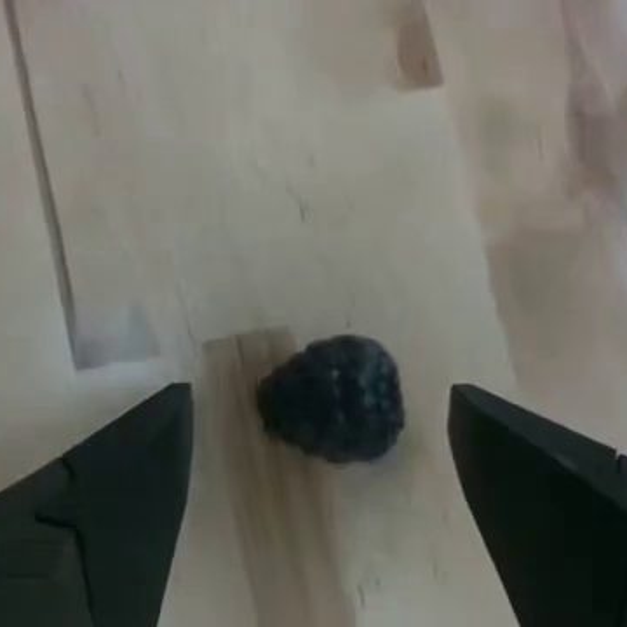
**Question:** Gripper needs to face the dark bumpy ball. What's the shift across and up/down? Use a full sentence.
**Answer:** Aiming the tool tip at the dark bumpy ball without moving forward requires 0.002 metres left and 0.003 metres up.

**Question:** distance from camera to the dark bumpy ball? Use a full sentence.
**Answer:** The dark bumpy ball has a depth from the camera of 0.106 metres.

